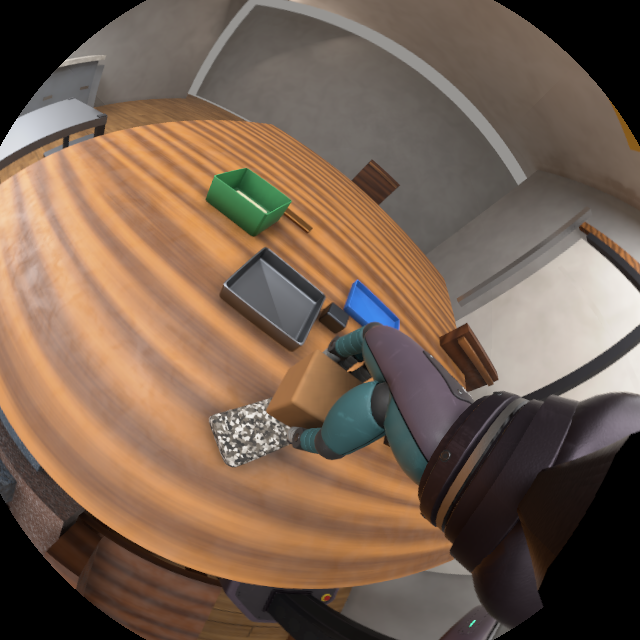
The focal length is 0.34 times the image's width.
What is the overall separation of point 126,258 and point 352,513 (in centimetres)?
57.2

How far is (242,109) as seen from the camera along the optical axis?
2.798 metres

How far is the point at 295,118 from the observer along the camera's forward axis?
2.836m

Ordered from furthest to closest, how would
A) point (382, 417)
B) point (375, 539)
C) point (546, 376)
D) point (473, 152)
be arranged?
point (473, 152) > point (546, 376) > point (375, 539) > point (382, 417)

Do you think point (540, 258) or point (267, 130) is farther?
point (540, 258)

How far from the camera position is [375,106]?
2.361 metres

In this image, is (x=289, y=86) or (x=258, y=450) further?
(x=289, y=86)

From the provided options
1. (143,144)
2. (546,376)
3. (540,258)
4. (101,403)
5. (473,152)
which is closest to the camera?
(101,403)

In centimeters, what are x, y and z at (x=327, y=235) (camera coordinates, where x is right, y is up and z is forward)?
(2.3, 26.1, 64.3)

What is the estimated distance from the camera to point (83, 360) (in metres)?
0.157

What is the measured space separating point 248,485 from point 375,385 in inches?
10.07

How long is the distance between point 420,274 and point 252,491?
3.808 feet

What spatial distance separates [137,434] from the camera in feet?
0.563

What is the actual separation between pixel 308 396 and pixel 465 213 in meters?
4.511

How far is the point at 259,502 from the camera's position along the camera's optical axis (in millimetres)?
216

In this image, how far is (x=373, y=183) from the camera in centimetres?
204.9

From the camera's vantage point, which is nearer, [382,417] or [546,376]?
[382,417]

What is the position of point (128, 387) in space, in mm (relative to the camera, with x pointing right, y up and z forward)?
(-237, -84, 190)

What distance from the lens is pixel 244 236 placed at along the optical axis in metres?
0.430

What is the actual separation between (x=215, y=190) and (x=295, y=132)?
4.199 meters

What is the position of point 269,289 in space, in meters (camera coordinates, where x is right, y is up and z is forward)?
(-0.094, 0.057, 0.400)

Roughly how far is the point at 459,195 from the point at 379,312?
3.996m

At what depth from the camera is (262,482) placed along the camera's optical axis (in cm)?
23.5
